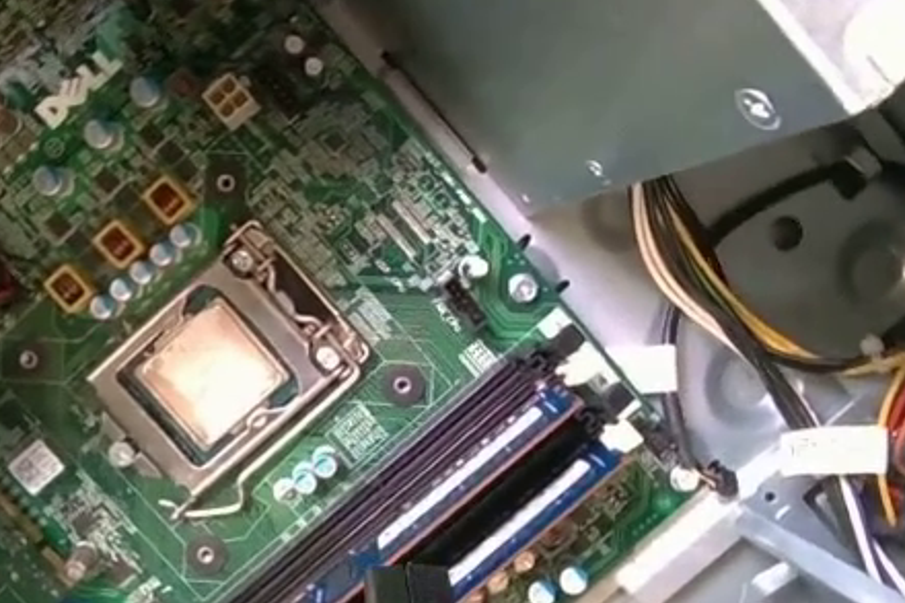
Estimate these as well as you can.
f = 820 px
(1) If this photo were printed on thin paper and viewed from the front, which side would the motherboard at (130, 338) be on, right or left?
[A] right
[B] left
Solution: B
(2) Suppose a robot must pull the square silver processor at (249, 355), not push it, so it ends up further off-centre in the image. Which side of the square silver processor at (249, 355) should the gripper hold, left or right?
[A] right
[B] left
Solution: B
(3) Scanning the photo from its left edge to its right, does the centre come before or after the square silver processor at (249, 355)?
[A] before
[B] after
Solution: B
